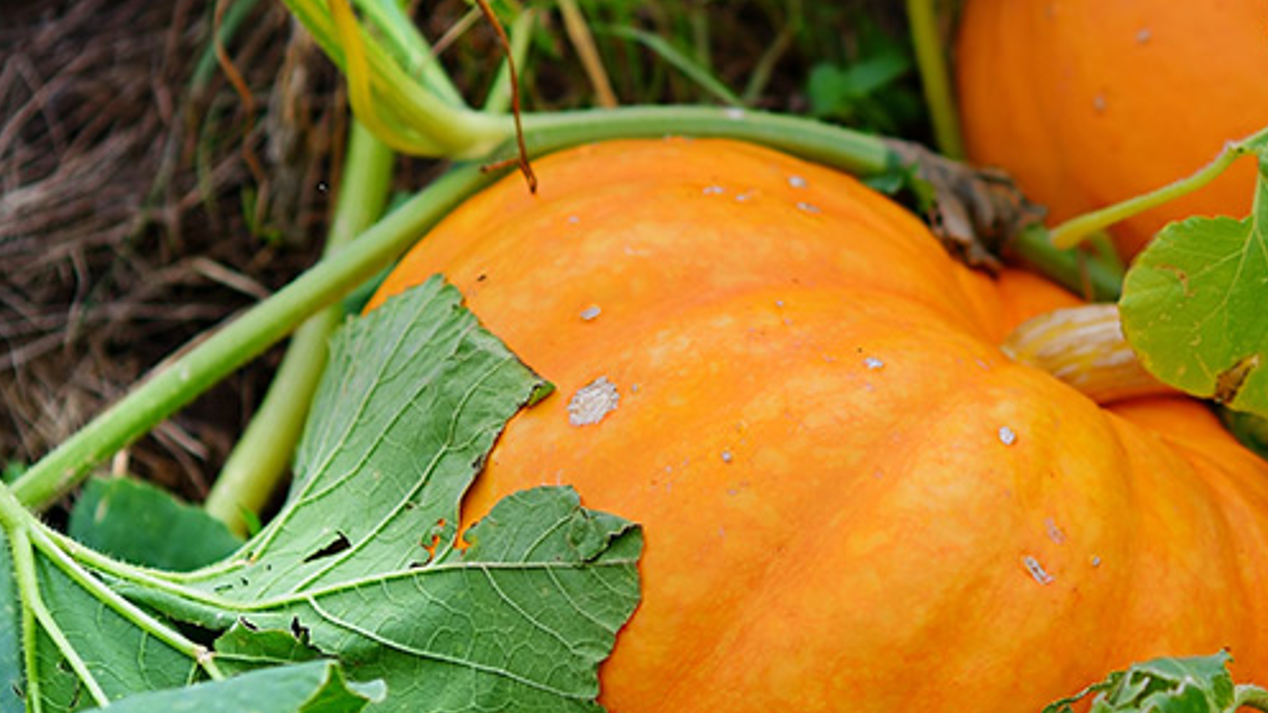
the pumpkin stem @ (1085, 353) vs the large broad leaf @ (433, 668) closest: large broad leaf
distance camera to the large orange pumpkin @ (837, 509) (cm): 72.3
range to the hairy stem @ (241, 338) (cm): 82.4
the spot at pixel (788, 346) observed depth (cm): 75.8
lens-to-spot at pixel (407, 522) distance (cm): 73.5
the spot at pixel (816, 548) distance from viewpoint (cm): 71.9
